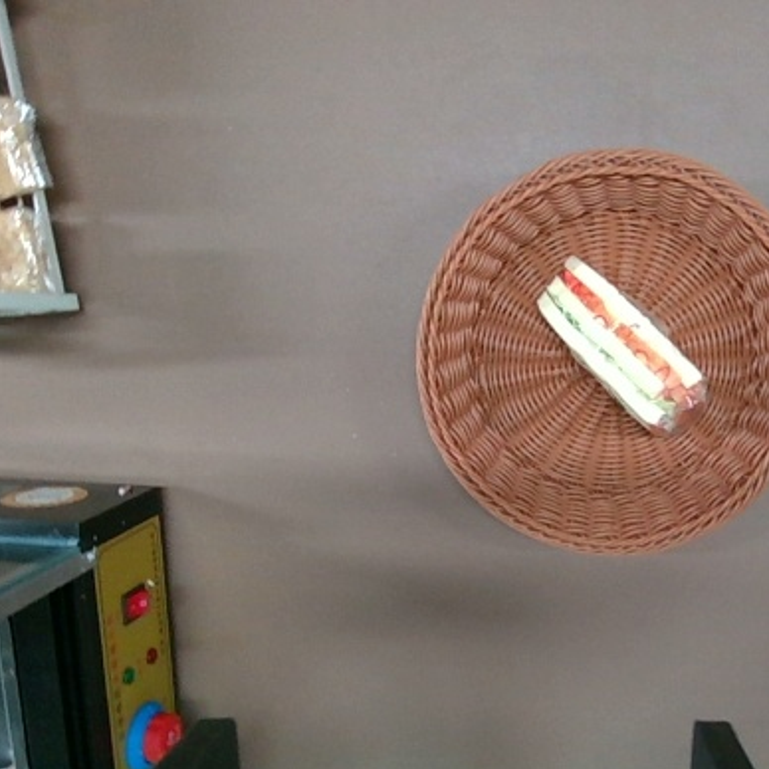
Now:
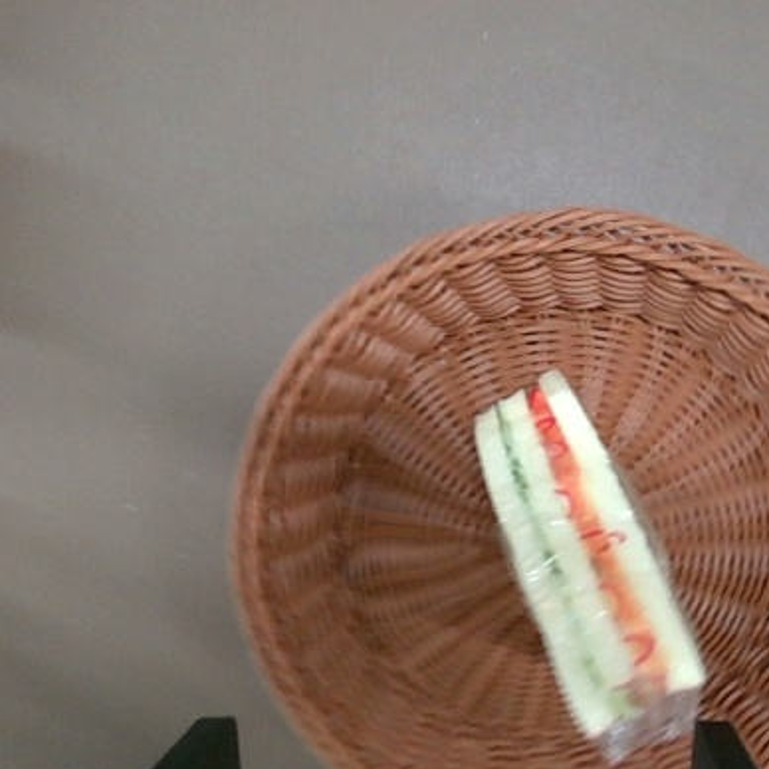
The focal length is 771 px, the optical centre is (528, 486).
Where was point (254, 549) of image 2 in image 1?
[441, 419]
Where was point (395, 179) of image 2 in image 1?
[442, 184]
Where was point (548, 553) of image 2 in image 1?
[601, 350]
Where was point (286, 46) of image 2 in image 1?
[356, 133]
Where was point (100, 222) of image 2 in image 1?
[285, 275]
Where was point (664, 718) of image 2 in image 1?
[689, 403]
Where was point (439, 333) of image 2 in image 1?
[498, 263]
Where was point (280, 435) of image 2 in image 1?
[434, 348]
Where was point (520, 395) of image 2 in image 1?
[556, 278]
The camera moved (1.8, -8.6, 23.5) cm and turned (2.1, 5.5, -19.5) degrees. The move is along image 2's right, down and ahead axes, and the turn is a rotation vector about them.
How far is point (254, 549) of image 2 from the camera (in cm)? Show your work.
Match in image 1: (441, 419)
Lens distortion: small
With the camera's turn undone = (441, 419) rotated by (-2.1, -5.5, 19.5) degrees = (390, 408)
Disparity in y = 408 - 549 = -141 px
Pixels from centre = 408 - 486 = -78 px
Depth = (focal length * move down - pixels from centre * move ahead) / disparity = (771 * (-8.6) - (-78) * 23.5) / (-141) = (-6630.6 - (-1833)) / (-141) = -4797.6 / (-141) = 34.0 cm
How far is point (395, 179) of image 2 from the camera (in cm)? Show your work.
Match in image 1: (442, 184)
Lens distortion: small
With the camera's turn undone = (442, 184) rotated by (-2.1, -5.5, 19.5) degrees = (471, 189)
Disparity in x = 471 - 395 = 76 px
Pixels from centre = 471 - 528 = -57 px
Depth = (focal length * move right - pixels from centre * move ahead) / disparity = (771 * 1.8 - (-57) * 23.5) / 76 = (1387.8 - (-1339.5)) / 76 = 2727.3 / 76 = 35.9 cm
